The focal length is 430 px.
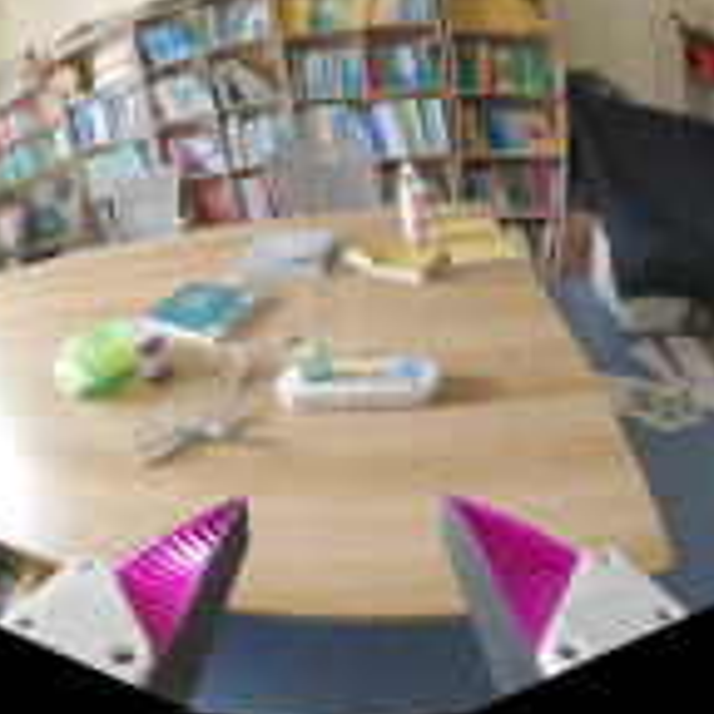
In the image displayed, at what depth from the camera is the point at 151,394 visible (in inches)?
26.80

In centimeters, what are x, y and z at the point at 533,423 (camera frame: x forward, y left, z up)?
(54.5, -23.7, -9.1)

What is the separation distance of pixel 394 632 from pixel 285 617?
749mm

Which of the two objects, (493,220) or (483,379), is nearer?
(483,379)

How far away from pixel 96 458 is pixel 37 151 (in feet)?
8.824

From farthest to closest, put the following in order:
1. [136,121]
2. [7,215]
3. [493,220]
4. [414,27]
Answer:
[7,215] → [136,121] → [414,27] → [493,220]

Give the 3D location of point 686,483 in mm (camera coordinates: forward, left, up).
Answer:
(1135, -1173, -462)

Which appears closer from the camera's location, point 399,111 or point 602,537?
point 602,537

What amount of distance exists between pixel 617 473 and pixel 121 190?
8.456 feet

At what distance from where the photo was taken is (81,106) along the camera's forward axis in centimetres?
187.8

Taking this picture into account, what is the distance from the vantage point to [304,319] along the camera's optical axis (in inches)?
32.33

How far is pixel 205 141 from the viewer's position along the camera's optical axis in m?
2.040

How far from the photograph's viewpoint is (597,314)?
201.5 centimetres

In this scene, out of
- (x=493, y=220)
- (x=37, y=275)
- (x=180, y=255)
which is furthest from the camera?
(x=37, y=275)

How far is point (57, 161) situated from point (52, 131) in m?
0.215

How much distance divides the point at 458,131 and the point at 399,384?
1865 mm

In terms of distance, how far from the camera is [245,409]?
0.632 metres

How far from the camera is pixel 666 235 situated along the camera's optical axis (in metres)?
1.546

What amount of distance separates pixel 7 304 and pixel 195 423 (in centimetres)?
117.6

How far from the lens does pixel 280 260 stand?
962mm

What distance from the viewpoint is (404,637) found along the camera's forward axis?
94.3 centimetres

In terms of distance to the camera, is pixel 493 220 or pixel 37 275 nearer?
pixel 493 220

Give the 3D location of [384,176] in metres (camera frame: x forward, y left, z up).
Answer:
(2.137, -0.152, 0.946)
